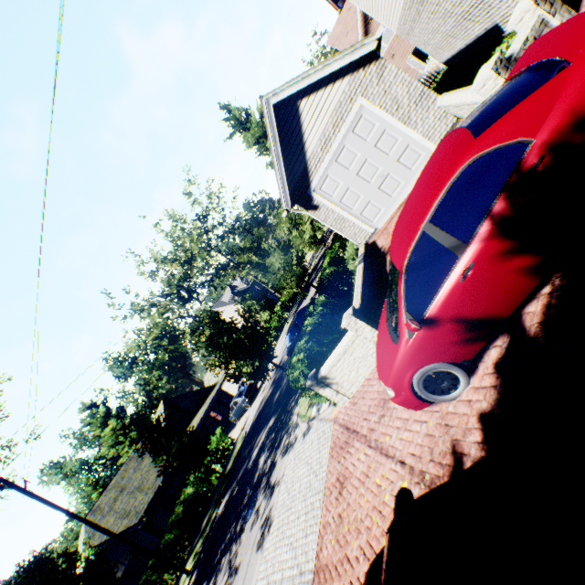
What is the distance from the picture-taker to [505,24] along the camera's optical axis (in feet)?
28.1

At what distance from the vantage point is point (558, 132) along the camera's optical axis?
254 centimetres

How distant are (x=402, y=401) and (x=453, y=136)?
359 cm

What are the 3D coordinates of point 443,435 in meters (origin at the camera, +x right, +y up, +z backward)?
(2.08, -1.96, -4.02)

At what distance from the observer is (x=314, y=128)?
33.2ft

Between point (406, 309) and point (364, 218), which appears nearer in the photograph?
point (406, 309)

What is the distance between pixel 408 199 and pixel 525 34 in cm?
364

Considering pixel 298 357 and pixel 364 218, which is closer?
pixel 298 357

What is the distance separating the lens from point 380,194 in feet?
35.3

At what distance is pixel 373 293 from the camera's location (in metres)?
8.53

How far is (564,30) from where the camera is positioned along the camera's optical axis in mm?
2777

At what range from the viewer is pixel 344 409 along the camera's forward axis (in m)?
8.67

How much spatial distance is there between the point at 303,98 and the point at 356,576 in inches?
477

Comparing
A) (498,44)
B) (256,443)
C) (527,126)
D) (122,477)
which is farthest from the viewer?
(122,477)

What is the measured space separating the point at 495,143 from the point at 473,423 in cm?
314

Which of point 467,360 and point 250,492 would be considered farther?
point 250,492

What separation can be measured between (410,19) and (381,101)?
280 inches

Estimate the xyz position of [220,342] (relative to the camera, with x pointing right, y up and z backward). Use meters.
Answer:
(-3.15, -2.19, -12.85)

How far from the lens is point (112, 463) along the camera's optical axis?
7162cm

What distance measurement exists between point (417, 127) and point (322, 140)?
3090mm

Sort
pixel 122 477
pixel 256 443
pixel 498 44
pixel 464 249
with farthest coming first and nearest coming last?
pixel 122 477 → pixel 256 443 → pixel 498 44 → pixel 464 249

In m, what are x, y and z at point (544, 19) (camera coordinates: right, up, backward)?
(4.14, 4.49, -4.81)

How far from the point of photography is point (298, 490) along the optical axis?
28.6 feet
